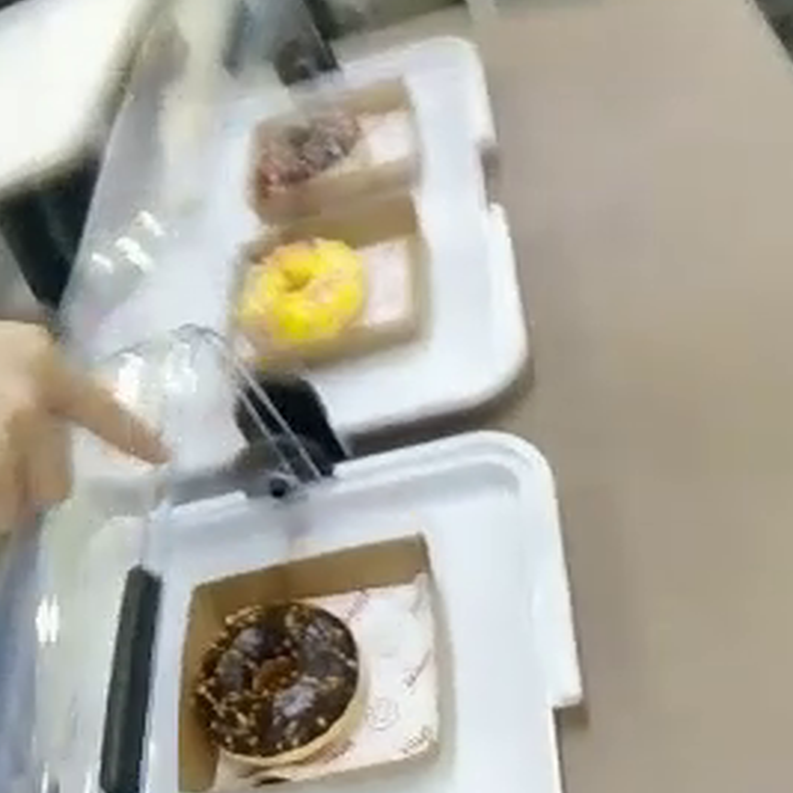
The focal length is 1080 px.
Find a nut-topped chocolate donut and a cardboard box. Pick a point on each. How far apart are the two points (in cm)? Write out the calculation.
Nut-topped chocolate donut: pixel (280, 678), depth ≈ 55.9 cm
Cardboard box: pixel (378, 583), depth ≈ 60.0 cm
Offset in the image plane ≈ 7.0 cm
Depth offset = 60.0 − 55.9 = 4.1 cm
Distance = √(offset in the image plane² + depth offset²) = √(7.0² + 4.1²) = 8.1 cm
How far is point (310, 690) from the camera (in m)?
0.548
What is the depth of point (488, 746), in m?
0.529
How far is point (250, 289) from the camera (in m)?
0.755
